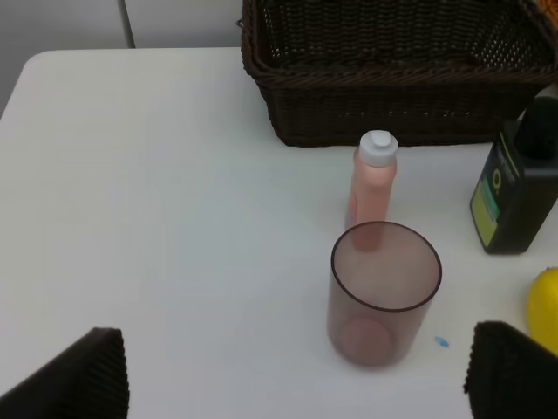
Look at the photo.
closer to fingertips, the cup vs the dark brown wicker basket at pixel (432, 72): The cup.
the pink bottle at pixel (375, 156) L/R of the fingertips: Right.
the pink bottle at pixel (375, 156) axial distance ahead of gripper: 272mm.
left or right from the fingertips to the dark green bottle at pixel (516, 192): Right.
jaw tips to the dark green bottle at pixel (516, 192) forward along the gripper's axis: 263mm.
